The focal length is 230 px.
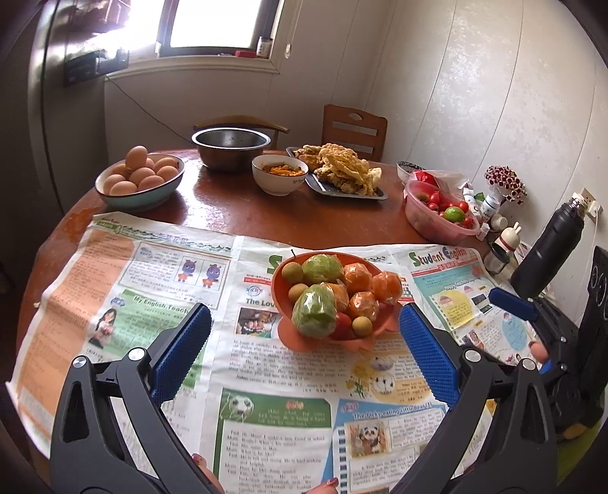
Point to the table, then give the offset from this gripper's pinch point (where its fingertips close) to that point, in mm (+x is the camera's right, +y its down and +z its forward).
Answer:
(266,217), offset (-65, -81, 274)

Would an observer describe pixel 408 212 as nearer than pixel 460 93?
Yes

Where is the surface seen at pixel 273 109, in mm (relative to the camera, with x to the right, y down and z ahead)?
(-169, -735, 1129)

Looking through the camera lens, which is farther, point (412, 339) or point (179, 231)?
point (179, 231)

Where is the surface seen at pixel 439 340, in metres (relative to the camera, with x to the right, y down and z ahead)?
(0.055, 0.040, 0.078)

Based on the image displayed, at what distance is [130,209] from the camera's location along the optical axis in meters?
0.310

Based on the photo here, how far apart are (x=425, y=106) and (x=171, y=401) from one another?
138.8 centimetres

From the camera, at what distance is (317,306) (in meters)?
0.201

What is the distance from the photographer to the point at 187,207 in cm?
38.0

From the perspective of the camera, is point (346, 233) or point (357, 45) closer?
point (346, 233)

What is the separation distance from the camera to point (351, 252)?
37.3cm

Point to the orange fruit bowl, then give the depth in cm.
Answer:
(277, 278), 26.8 cm

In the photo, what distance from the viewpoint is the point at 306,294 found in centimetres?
21.3

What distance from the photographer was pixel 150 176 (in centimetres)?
33.2

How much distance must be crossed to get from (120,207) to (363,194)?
1.645 ft

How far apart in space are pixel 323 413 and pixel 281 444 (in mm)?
52

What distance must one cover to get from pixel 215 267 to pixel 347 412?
23.3 centimetres

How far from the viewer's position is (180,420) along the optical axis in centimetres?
14.3

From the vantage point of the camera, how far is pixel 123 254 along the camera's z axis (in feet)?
0.857
